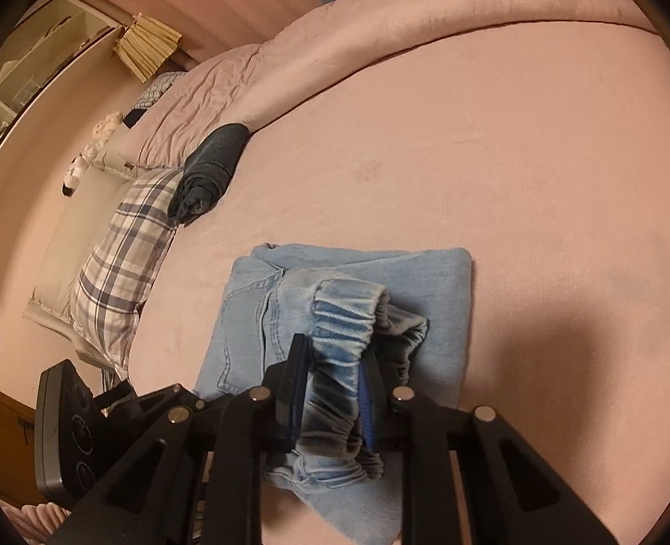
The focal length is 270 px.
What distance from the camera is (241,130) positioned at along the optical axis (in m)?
0.551

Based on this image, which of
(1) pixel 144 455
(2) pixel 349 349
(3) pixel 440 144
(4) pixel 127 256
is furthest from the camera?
(4) pixel 127 256

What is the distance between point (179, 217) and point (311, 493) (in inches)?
24.72

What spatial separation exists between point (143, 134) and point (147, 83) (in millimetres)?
787

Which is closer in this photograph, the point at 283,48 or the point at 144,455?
the point at 144,455

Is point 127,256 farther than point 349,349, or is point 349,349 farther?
point 127,256

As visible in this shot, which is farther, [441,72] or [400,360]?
[441,72]

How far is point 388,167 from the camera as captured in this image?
23.8 cm

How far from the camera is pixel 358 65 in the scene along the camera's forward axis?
0.381 meters

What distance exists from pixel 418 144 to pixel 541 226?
0.141 meters

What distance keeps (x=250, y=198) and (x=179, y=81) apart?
3.163ft

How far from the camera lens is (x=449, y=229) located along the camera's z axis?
0.174 metres

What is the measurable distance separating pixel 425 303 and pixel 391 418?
82mm

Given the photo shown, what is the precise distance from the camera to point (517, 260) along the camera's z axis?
0.135 m

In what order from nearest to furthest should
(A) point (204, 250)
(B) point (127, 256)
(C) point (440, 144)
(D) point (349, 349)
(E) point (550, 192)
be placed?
1. (D) point (349, 349)
2. (E) point (550, 192)
3. (C) point (440, 144)
4. (A) point (204, 250)
5. (B) point (127, 256)

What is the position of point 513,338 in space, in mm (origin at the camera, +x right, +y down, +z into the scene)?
(96, 35, 120)

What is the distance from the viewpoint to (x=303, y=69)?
1.344ft

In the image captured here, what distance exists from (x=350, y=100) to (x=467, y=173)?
0.867 feet

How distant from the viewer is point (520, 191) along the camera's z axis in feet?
0.485

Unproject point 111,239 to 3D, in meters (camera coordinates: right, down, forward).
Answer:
(-0.674, -0.102, 0.610)

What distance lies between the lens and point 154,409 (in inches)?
5.85

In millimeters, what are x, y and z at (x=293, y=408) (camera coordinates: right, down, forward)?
(-13, 42, 76)

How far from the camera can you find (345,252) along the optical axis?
20.3 cm
